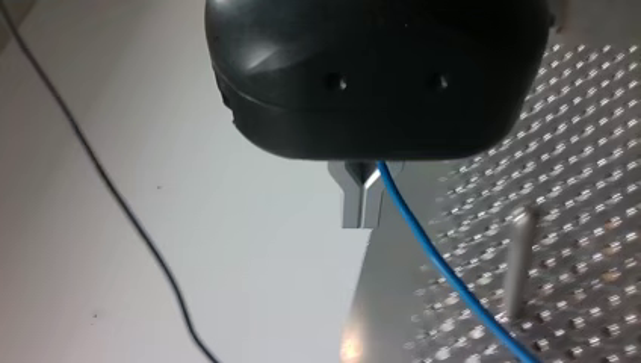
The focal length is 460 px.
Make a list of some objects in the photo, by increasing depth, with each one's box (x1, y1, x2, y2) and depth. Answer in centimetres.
1. metal rod: [503, 207, 540, 321]; 19.3 cm
2. perforated metal sheet: [343, 45, 641, 363]; 36.5 cm

